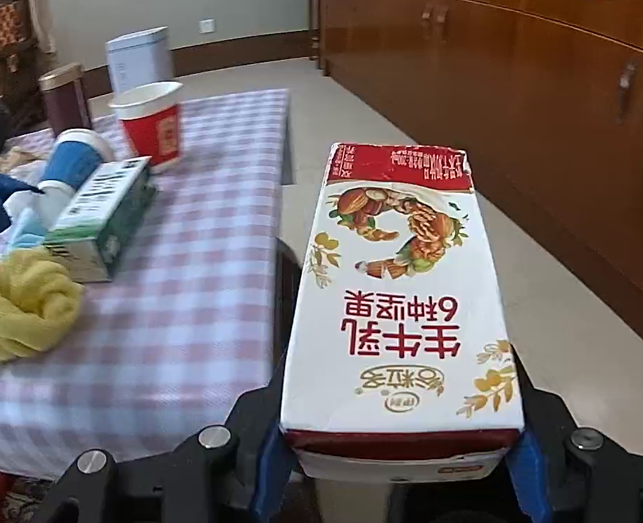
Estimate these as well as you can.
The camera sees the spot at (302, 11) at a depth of 244.3 cm.
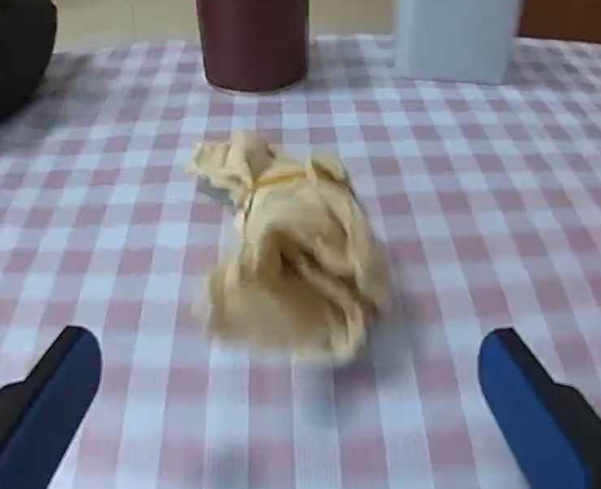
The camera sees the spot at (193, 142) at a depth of 26.1 cm.
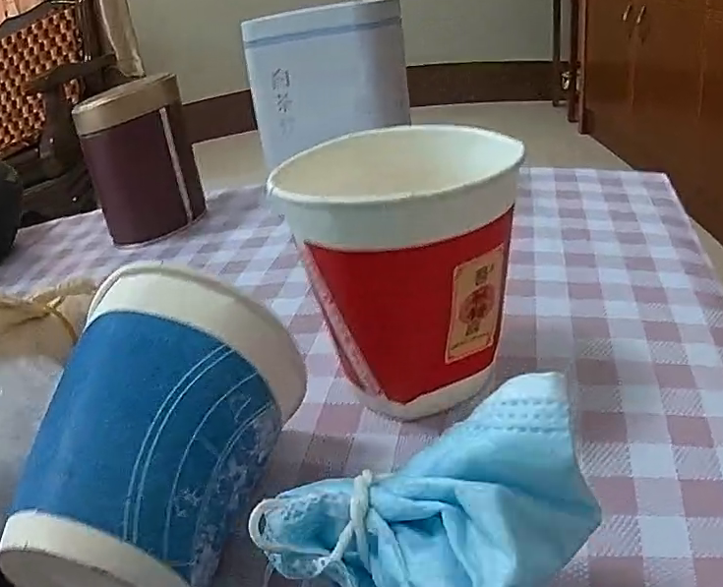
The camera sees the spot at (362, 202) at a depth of 15.1 cm.
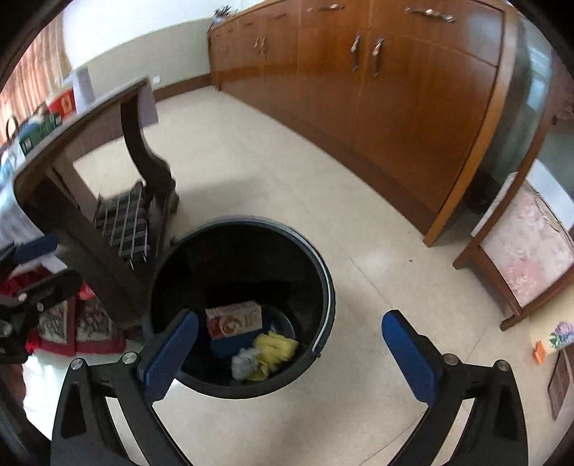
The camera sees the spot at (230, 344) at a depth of 39.4 cm.
